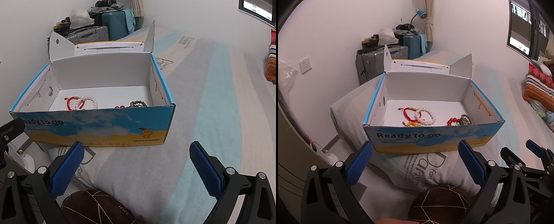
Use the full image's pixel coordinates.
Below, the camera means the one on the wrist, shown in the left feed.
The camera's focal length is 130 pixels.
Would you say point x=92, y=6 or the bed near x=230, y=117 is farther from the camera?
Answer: The farther one is point x=92, y=6.
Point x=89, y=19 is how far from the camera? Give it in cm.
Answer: That's 73.8 centimetres.
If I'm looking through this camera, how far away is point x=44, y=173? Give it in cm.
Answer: 5.8 centimetres.
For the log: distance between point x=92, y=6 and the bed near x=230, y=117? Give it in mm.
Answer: That's roughly 1329 millimetres.
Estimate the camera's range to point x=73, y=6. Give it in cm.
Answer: Around 72.0 centimetres.
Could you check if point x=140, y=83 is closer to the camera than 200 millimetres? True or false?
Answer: False
